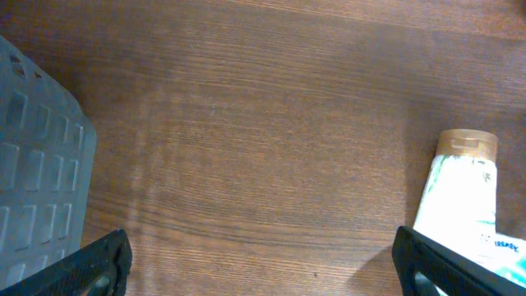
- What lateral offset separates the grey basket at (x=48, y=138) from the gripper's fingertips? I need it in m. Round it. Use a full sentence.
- Measured left/right from the fingertips, the grey basket at (x=48, y=138) sits 0.16 m to the left.
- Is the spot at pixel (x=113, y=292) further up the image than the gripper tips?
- No.
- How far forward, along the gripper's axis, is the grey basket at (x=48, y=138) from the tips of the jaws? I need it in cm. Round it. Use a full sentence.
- The grey basket at (x=48, y=138) lies ahead of the gripper tips, along the gripper axis, by 11 cm.
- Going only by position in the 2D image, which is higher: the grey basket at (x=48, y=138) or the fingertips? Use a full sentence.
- In the 2D image, the grey basket at (x=48, y=138) appears higher than the fingertips.
